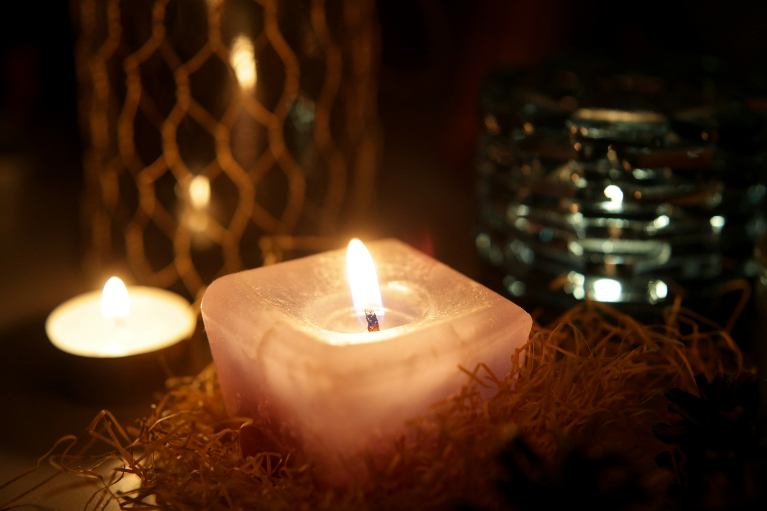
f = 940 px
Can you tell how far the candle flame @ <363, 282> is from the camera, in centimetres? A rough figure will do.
about 20 cm

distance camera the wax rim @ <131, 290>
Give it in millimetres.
about 273 mm

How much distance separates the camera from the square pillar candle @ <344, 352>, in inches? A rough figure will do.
about 7 in

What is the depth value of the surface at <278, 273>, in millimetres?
about 209 mm

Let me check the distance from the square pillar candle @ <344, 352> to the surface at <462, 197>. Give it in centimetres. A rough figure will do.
about 18 cm

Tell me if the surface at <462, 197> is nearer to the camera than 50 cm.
yes

